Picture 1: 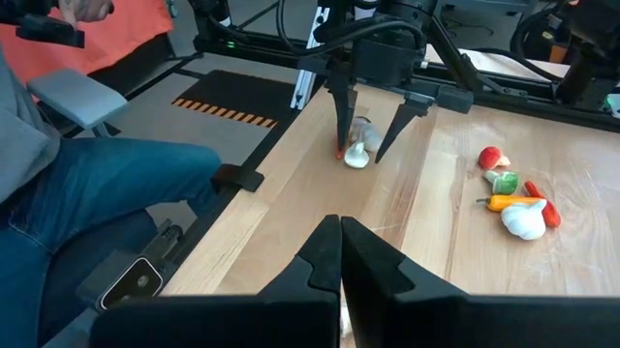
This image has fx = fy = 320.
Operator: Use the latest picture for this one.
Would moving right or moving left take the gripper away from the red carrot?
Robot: Left
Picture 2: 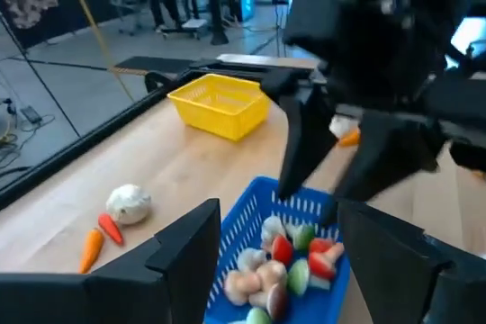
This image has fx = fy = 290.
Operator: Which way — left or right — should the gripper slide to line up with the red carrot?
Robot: Left
